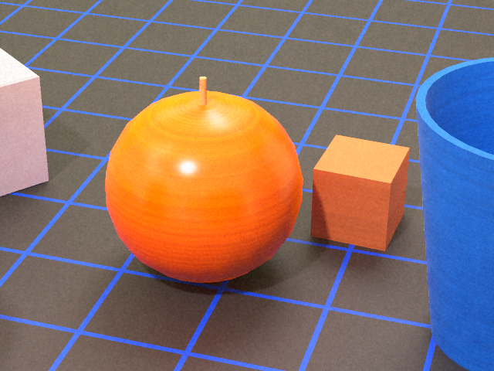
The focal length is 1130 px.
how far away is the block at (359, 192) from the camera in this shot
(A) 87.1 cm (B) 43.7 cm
B
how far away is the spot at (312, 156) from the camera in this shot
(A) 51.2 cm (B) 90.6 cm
A
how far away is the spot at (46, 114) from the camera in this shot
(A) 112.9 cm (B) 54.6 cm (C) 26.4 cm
B
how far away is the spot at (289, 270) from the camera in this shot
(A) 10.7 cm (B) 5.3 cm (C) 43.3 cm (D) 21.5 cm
C
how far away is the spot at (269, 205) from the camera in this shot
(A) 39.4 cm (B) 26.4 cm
A
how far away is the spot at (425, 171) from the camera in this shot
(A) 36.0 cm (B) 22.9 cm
A
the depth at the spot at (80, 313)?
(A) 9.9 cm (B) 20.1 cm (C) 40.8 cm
C
